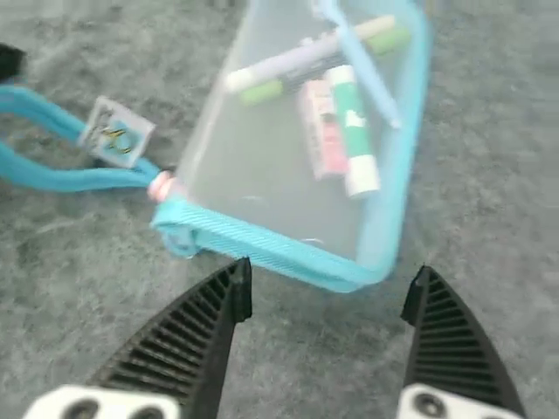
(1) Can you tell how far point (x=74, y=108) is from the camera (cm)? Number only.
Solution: 22.0
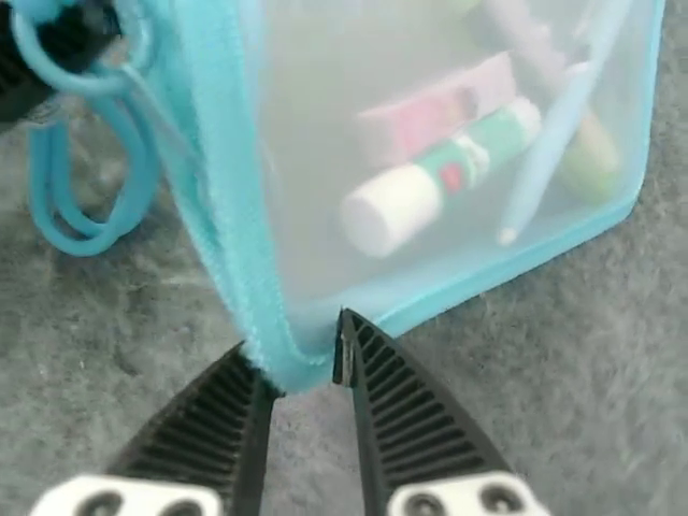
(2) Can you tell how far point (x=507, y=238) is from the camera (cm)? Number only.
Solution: 20.3
